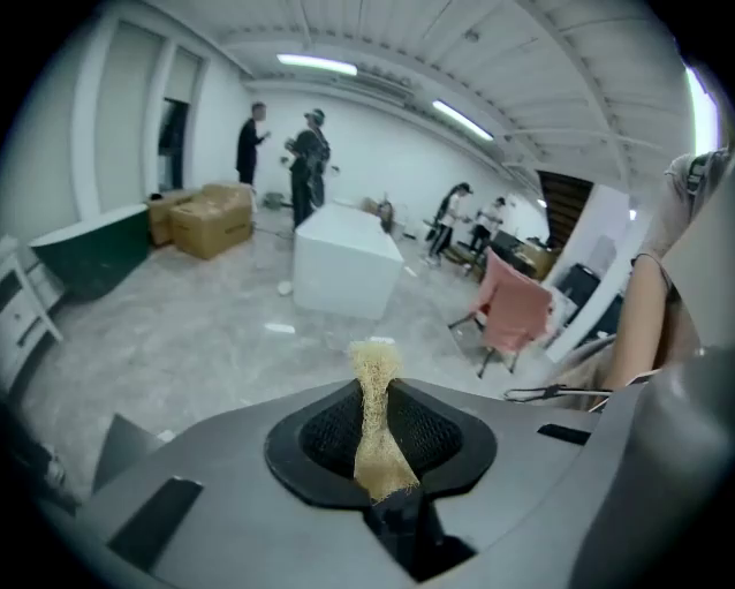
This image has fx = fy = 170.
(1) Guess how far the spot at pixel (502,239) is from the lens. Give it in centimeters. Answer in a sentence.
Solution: The distance between the lens and the spot at pixel (502,239) is 275.9cm.
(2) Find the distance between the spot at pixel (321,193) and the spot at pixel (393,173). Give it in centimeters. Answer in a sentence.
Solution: From the spot at pixel (321,193) to the spot at pixel (393,173) it is 209.7cm.
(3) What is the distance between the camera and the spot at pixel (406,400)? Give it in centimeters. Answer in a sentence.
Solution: The z-distance from the camera to the spot at pixel (406,400) is 8.0cm.
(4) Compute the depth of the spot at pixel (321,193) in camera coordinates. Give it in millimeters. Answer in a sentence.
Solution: The depth of the spot at pixel (321,193) is 2239mm.
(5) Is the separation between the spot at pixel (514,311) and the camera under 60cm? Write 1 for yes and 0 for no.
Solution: 0
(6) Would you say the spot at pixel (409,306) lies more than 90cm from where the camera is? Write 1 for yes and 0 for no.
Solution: 1
